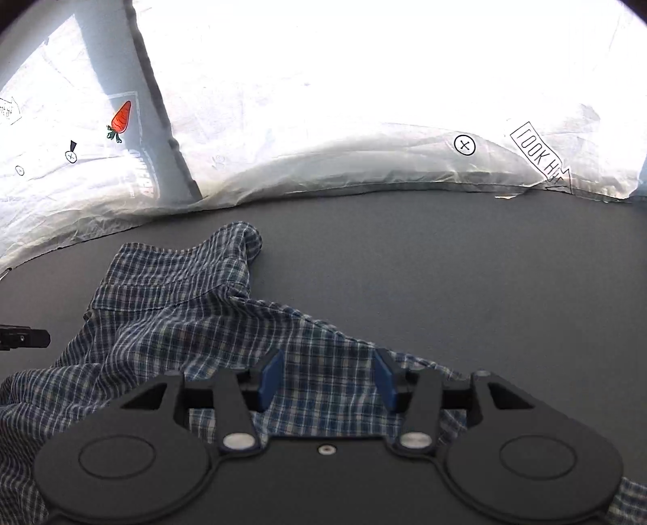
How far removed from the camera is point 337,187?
1.196ft

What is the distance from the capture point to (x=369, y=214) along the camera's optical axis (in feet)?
1.109

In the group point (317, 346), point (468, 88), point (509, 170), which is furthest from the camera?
point (509, 170)

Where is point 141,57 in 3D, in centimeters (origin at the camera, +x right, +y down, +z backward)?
(-21.3, -25.1, -21.8)

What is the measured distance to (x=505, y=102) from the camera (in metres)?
0.274

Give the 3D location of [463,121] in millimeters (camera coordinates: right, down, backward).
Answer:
(161, -193, -304)

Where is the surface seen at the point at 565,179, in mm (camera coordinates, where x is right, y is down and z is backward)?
(345, -149, -324)

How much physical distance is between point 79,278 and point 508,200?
2.029ft

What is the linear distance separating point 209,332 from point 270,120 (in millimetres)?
241

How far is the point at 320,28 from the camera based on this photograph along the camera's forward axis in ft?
0.721

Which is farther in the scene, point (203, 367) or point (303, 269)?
point (303, 269)

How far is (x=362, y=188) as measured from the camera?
363mm

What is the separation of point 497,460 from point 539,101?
1.335 feet

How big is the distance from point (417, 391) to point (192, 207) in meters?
0.394

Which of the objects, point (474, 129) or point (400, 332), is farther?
point (474, 129)

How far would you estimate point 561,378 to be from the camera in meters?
0.182

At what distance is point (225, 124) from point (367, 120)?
166 millimetres

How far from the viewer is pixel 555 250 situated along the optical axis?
26.8 cm

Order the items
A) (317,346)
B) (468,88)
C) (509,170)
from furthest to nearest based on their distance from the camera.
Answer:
(509,170), (468,88), (317,346)

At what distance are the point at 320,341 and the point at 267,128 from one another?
25.1cm

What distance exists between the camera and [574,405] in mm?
164

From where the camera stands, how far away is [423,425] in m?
0.061

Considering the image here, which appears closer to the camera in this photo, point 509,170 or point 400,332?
point 400,332
